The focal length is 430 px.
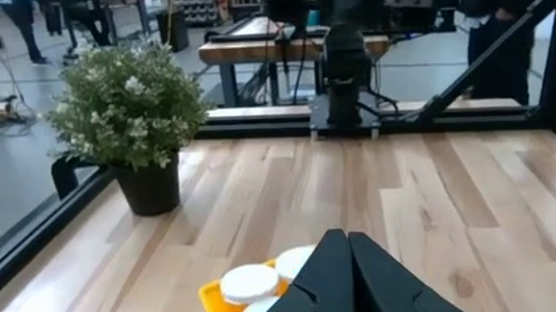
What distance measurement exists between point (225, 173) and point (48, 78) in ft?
13.863

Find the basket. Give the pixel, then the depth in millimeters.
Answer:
[218,306], 313 millimeters

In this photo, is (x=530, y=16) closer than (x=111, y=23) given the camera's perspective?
Yes

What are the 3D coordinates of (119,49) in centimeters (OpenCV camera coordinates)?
(-17.3, -11.6, 49.0)

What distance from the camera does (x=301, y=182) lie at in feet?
1.999

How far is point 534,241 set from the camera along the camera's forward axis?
43.1 centimetres

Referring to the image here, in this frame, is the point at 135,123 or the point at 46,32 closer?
the point at 135,123

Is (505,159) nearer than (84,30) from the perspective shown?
Yes

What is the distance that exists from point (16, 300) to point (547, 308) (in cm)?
50.0

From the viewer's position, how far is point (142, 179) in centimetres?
52.5

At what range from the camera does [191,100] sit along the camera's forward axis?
0.507 meters

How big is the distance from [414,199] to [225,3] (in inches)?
183.45

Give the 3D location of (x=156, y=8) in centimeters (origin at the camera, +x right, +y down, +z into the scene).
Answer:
(-127.7, -155.7, 472.6)

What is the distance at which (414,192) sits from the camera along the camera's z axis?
55.1 cm

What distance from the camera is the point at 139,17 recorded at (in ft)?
15.484

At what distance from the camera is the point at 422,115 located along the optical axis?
730 millimetres

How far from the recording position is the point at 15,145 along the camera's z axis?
10.920 feet

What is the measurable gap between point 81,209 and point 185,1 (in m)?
4.569
